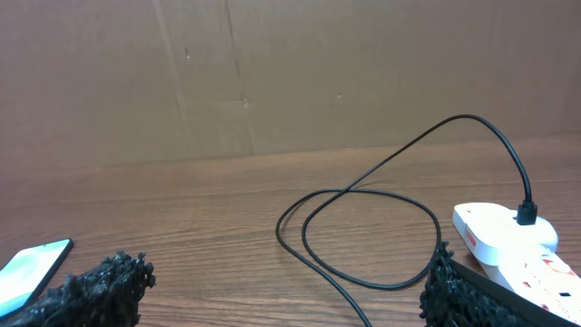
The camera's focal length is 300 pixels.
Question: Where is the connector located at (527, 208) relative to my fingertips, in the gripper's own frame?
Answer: 21.8 cm right, then 7.8 cm down, then 15.5 cm forward

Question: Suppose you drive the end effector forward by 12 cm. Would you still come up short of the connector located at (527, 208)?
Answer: Yes

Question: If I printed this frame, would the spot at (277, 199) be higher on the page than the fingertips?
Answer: Yes

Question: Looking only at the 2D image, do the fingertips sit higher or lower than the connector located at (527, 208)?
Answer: Lower

